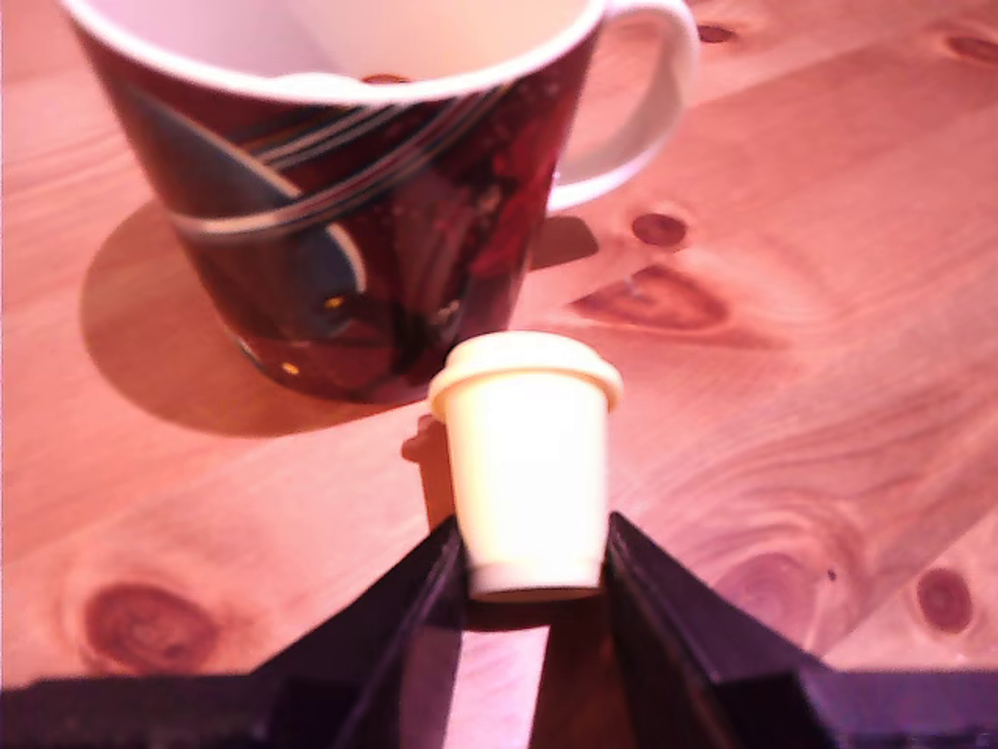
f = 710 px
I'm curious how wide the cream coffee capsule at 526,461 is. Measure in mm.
About 28 mm, judging by the image.
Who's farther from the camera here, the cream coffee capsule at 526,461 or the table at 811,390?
The farther one is the table.
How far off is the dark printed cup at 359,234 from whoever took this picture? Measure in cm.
That's 10.5 cm.
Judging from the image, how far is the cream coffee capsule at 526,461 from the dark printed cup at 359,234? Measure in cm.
That's roughly 4.5 cm.
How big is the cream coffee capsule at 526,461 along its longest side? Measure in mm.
It's 44 mm long.
